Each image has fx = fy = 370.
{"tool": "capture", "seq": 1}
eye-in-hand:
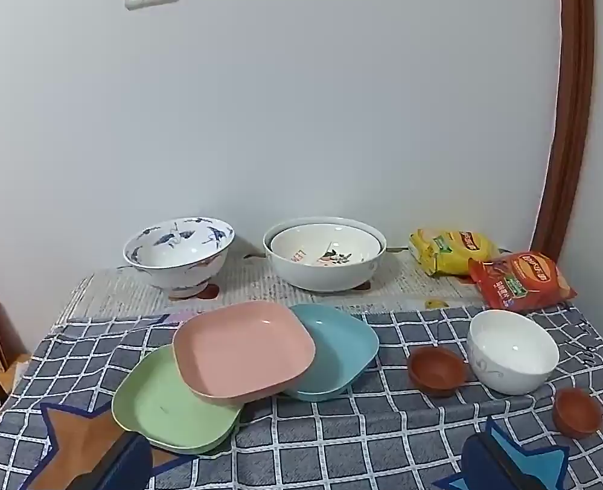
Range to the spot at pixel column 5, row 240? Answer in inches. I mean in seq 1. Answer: 23.8
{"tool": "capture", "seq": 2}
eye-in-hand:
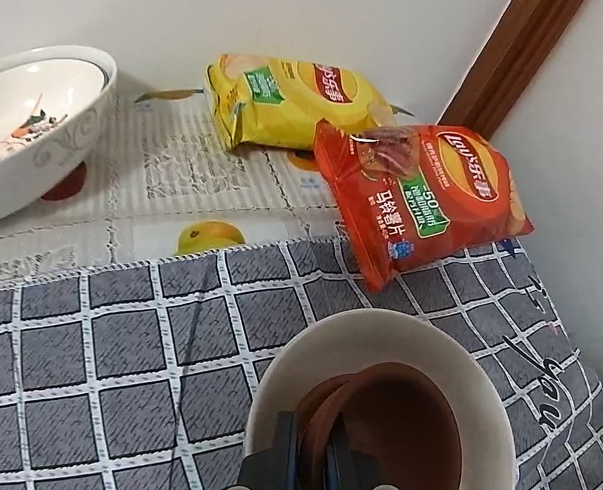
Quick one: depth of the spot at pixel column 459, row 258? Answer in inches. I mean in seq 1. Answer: 24.0
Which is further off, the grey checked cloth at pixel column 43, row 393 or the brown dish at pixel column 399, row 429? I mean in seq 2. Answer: grey checked cloth
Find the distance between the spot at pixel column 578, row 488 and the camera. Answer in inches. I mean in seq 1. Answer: 9.4
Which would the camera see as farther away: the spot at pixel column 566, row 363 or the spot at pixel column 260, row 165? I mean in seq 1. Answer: spot at pixel column 260, row 165
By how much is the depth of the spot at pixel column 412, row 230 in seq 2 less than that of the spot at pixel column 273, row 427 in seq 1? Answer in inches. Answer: 3.9
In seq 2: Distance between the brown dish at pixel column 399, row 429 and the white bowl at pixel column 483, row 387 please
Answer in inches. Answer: 2.4
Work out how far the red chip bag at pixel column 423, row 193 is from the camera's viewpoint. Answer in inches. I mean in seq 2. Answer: 9.4
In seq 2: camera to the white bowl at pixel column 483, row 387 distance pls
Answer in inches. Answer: 5.9
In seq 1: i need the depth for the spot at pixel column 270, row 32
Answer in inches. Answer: 21.9
